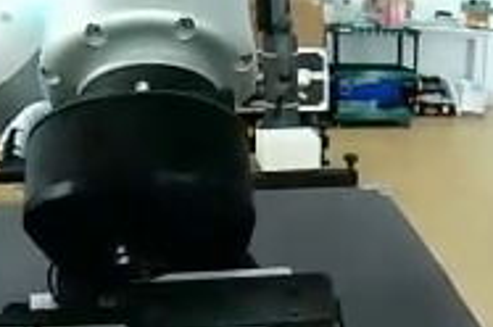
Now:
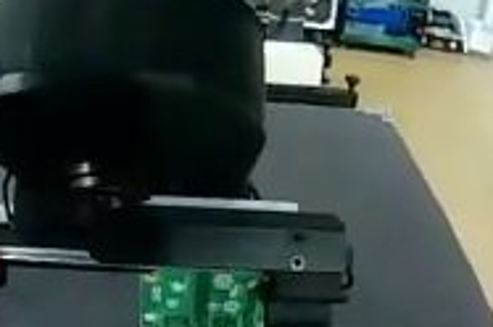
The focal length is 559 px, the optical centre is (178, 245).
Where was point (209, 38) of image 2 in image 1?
[205, 141]
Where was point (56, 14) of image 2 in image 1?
[91, 132]
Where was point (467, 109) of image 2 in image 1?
[465, 170]
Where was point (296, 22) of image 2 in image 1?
[291, 107]
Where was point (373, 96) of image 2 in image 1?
[371, 171]
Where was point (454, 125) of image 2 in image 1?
[455, 188]
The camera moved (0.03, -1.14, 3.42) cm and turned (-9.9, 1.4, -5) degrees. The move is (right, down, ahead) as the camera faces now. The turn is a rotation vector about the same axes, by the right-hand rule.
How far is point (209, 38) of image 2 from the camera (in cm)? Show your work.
Match in image 1: (205, 141)
Lens distortion: too large to triangulate
Depth ≈ 10.2 cm
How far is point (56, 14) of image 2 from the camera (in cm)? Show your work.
Match in image 1: (91, 132)
Lens distortion: too large to triangulate
Depth ≈ 9.7 cm
